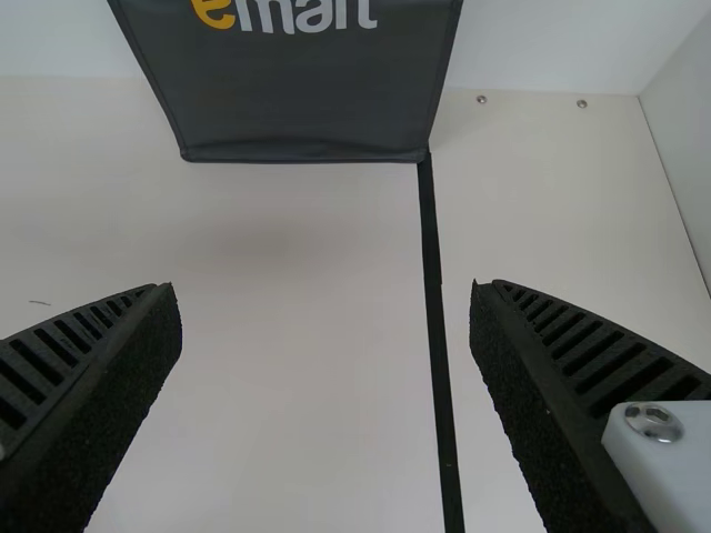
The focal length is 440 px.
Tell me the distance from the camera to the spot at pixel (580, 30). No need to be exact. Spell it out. five hundred seventeen millimetres
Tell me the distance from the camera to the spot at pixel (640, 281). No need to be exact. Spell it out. four hundred eighty-one millimetres
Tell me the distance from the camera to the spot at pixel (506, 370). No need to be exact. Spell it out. ninety-two millimetres
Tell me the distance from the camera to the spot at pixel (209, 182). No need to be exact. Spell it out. five hundred fourteen millimetres
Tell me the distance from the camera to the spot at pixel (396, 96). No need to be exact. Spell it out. four hundred forty-two millimetres
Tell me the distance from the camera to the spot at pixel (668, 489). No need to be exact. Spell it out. fifty-four millimetres
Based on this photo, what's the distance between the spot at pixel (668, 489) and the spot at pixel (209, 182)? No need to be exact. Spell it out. five hundred twenty-three millimetres
